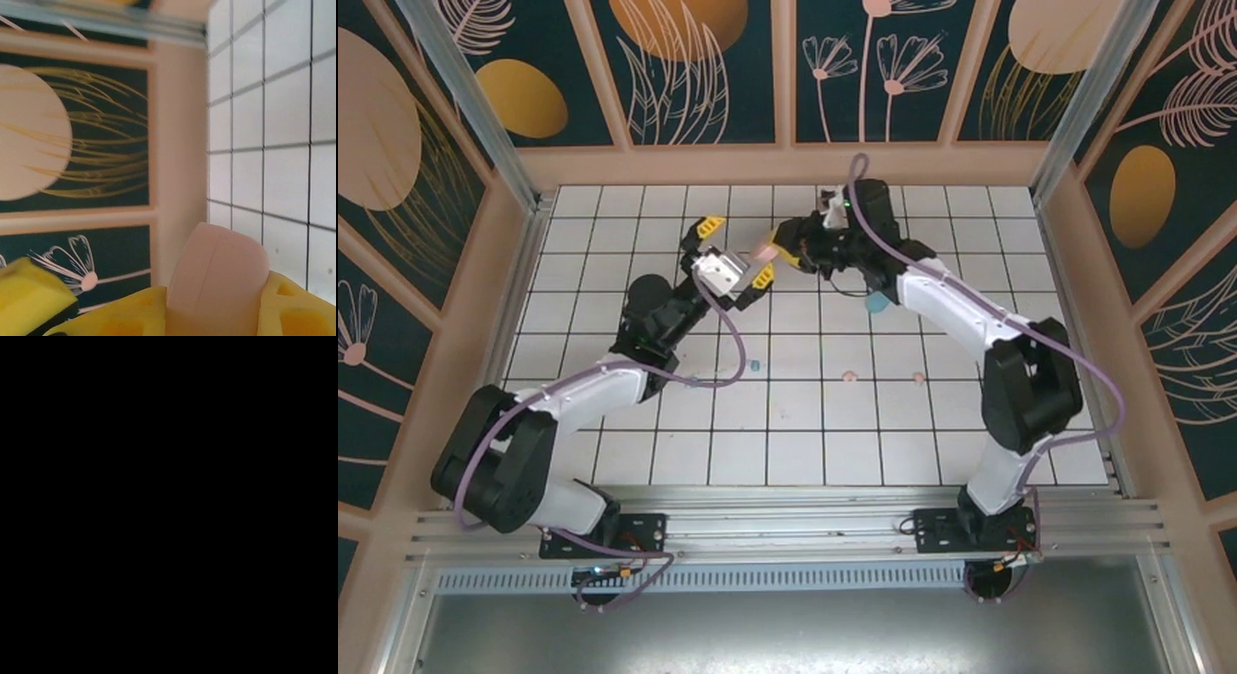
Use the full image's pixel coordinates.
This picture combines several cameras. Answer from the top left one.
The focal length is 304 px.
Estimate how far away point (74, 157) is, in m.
0.63
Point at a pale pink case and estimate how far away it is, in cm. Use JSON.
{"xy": [214, 292], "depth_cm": 7.6}
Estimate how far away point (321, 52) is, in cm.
35.2
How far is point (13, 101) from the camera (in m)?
0.58
